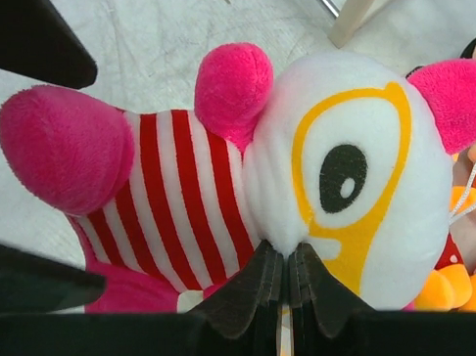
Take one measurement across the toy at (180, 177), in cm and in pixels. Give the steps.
Physical size ~ 14.5 cm
Opposite edges: (20, 179), (451, 175)
Size in pixels = sqrt((451 - 20)**2 + (179 - 175)**2) = 431 px
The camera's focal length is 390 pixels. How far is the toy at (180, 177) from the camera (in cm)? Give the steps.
Depth = focal length * physical size / size in pixels = 390 * 14.5 / 431 = 13.1 cm
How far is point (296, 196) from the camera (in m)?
0.130
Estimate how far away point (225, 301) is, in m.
0.085
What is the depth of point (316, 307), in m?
0.081
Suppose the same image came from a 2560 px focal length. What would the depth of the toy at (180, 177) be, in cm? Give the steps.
Depth = focal length * physical size / size in pixels = 2560 * 14.5 / 431 = 86.1 cm
